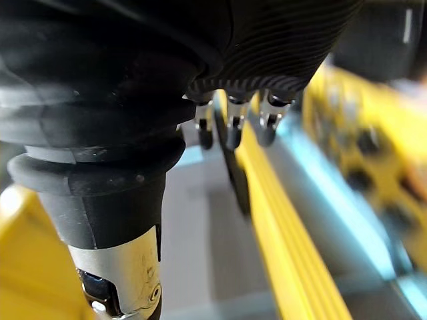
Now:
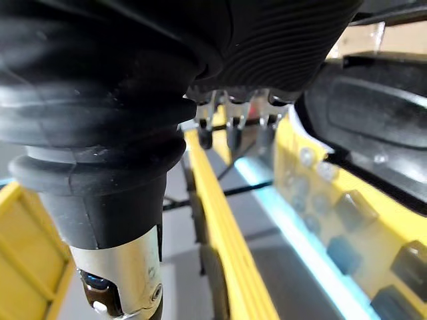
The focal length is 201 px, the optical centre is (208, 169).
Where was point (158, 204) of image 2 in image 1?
on the gripper
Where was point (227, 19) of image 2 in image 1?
on the gripper
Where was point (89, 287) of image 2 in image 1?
on the gripper
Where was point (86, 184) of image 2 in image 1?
on the gripper
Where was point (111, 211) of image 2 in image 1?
on the gripper
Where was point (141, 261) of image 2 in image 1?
on the gripper
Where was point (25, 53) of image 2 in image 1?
on the gripper
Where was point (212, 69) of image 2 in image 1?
on the gripper
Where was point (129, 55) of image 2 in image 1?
on the gripper
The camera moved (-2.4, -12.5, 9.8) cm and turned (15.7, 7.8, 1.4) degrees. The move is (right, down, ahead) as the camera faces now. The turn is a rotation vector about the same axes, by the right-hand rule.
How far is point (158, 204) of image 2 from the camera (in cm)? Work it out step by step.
Same point in image 1: it moves with the camera, so can't triangulate
Estimated depth ≈ 8.1 cm
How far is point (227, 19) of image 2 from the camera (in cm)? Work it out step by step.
Same point in image 1: it moves with the camera, so can't triangulate
Estimated depth ≈ 5.3 cm
